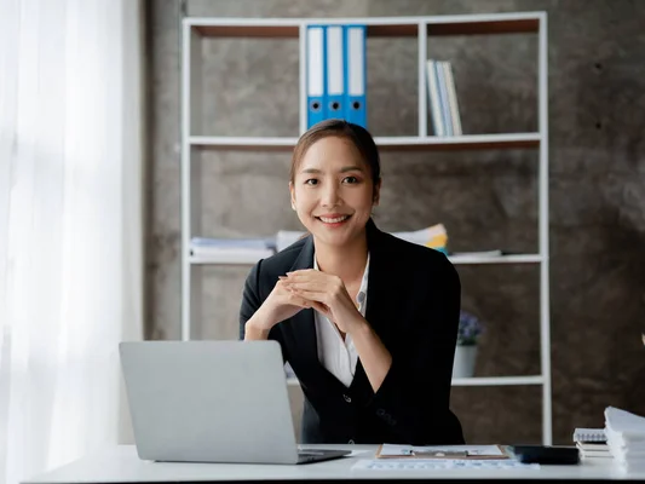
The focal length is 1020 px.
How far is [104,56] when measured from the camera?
334 centimetres

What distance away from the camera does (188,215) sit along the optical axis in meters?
3.54

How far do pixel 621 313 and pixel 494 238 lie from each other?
0.56 metres

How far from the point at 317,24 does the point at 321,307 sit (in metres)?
1.63

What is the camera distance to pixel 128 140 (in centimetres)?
362

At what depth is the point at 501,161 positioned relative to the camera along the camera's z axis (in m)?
3.90

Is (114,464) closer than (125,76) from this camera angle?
Yes

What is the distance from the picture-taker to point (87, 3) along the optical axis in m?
3.18

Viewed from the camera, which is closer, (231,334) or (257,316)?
(257,316)

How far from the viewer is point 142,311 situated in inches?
152

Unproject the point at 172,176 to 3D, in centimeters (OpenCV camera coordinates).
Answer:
(-59, -26, 400)

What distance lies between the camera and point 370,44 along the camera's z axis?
3965mm

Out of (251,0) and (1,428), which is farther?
(251,0)

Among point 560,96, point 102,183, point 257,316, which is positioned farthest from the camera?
point 560,96

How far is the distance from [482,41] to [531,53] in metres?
0.20

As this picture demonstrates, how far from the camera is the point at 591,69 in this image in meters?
3.90

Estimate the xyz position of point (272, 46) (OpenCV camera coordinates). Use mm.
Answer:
(-194, -766, 4006)

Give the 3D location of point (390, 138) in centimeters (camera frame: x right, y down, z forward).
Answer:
(23, -36, 353)

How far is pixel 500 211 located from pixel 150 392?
2.43 metres

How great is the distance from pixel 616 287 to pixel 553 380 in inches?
16.9

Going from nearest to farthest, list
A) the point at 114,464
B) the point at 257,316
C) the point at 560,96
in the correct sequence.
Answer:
the point at 114,464
the point at 257,316
the point at 560,96

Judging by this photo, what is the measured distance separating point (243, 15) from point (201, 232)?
0.87m

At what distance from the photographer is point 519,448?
5.64 feet
